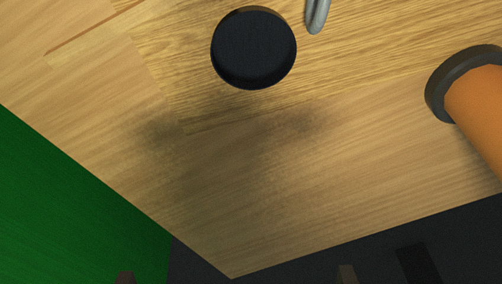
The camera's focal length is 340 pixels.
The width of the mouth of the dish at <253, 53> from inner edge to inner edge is 8cm.
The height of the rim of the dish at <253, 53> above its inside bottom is 1cm.
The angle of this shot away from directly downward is 42 degrees.
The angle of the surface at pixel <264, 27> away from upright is 90 degrees.
